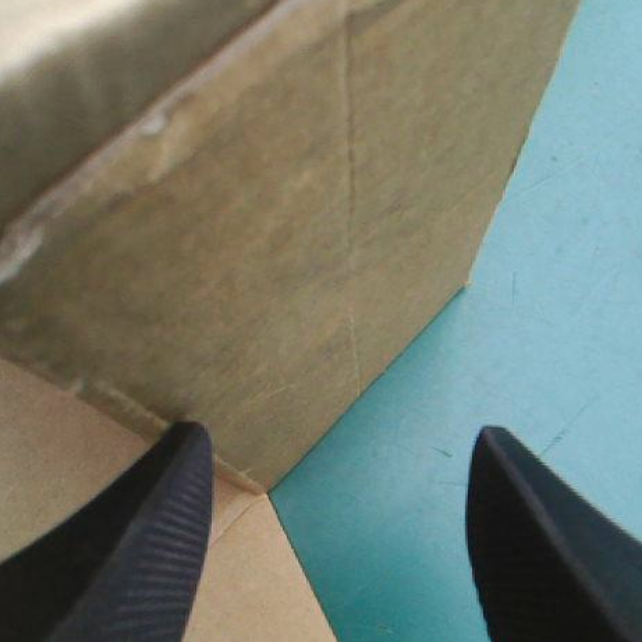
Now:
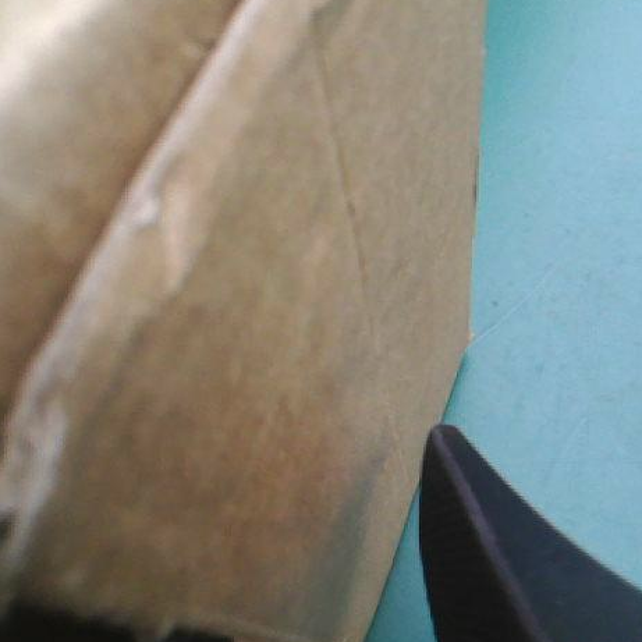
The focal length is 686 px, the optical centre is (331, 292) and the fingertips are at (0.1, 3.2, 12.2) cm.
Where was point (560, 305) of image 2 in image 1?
[613, 170]
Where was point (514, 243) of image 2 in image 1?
[580, 108]
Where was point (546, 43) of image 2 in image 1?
out of view
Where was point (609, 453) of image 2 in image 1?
[631, 299]
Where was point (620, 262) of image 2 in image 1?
out of view
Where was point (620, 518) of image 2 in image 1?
[632, 352]
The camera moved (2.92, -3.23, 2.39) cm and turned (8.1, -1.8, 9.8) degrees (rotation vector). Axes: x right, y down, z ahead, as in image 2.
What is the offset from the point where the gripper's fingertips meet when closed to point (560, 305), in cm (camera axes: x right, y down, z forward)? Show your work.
Same point in image 1: (613, 170)
Lens distortion: small
Without the rotation = (613, 170) rotated by (-8.1, 1.8, -9.8) degrees = (616, 219)
Parallax in y = 219 − 305 = -86 px
Pixels from centre = 219 − 292 = -73 px
Depth = (focal length × move down − pixels from centre × move ahead) ÷ parallax = (686 × (-3.23) − (-73) × 2.39) ÷ (-86) = (-2215.78 − (-174.47)) ÷ (-86) = -2041.31 ÷ (-86) = 23.7 cm
Right of the camera = (x − centre x) × depth ÷ focal length = (560 − 331) × 23.7 ÷ 686 = 7.9 cm
Down from the camera = (y − centre y) × depth ÷ focal length = (305 − 292) × 23.7 ÷ 686 = 0.4 cm
Offset = (right, down, depth) − fingertips = (7.9, 0.4, 23.7) − (0.1, 3.2, 12.2) = (7.8, -2.8, 11.5) cm
Between the fingers? no
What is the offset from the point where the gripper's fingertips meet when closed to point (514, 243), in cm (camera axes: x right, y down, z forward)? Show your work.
Same point in image 1: (580, 108)
Lens distortion: small
Without the rotation = (580, 108) rotated by (-8.1, 1.8, -9.8) degrees = (570, 167)
Parallax in y = 167 − 243 = -76 px
Pixels from centre = 167 − 292 = -125 px
Depth = (focal length × move down − pixels from centre × move ahead) ÷ parallax = (686 × (-3.23) − (-125) × 2.39) ÷ (-76) = (-2215.78 − (-298.75)) ÷ (-76) = -1917.03 ÷ (-76) = 25.2 cm
Right of the camera = (x − centre x) × depth ÷ focal length = (514 − 331) × 25.2 ÷ 686 = 6.7 cm
Down from the camera = (y − centre y) × depth ÷ focal length = (243 − 292) × 25.2 ÷ 686 = -1.8 cm
Offset = (right, down, depth) − fingertips = (6.7, -1.8, 25.2) − (0.1, 3.2, 12.2) = (6.6, -5.0, 13.0) cm
Between the fingers? no
